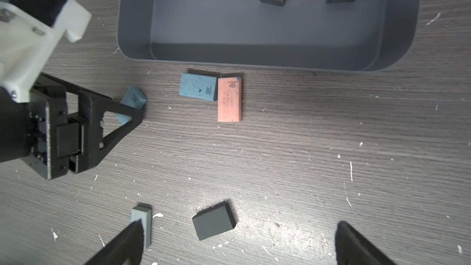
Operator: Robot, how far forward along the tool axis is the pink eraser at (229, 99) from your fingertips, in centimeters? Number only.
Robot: 13.0
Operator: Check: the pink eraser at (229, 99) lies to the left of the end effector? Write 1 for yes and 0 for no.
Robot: 1
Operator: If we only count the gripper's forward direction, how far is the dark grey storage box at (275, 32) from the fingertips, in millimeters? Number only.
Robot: 153
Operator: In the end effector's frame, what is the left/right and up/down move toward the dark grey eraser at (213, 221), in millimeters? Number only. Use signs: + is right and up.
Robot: (-33, -99)
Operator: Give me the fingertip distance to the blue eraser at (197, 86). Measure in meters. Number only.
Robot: 0.156
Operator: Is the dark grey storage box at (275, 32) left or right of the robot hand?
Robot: right
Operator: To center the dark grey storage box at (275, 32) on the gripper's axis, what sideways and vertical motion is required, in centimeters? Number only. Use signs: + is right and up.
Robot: (3.0, 7.1)
